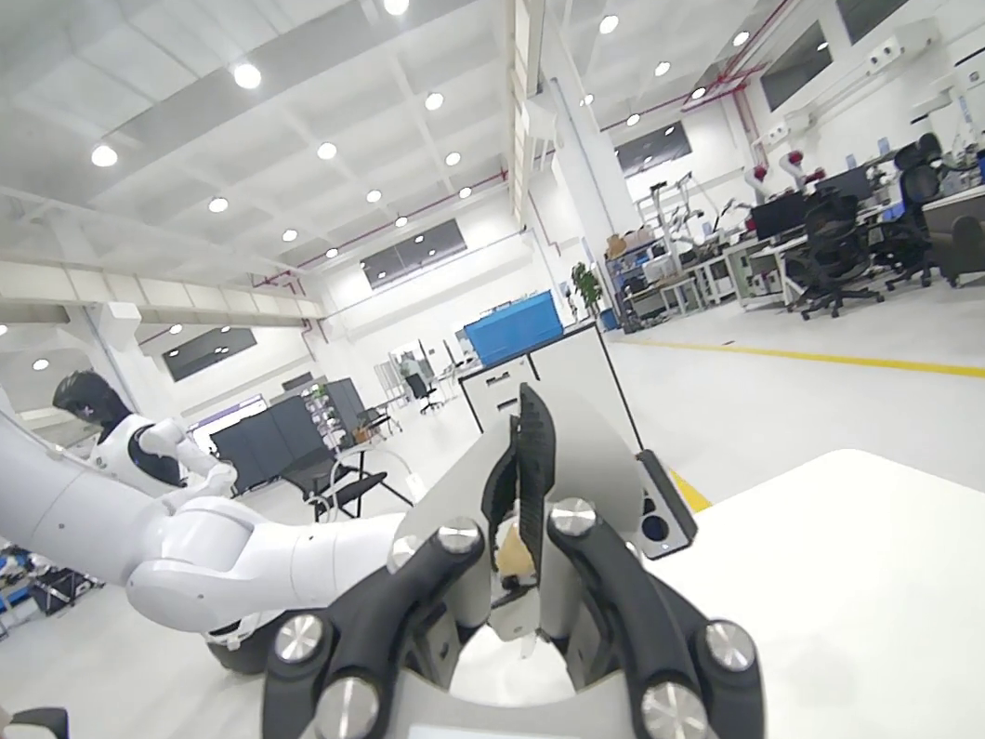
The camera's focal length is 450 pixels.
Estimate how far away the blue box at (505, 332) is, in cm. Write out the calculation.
Real size ≈ 40.5 cm
Endpoints: (474, 347), (556, 310)
Apparent size = √((556 − 474)² + (347 − 310)²) = 90 px
Depth = focal length × real size ÷ apparent size = 450 × 40.5 ÷ 90 = 202.5 cm
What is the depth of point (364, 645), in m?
0.067
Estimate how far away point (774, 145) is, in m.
6.651
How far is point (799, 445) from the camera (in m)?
2.239
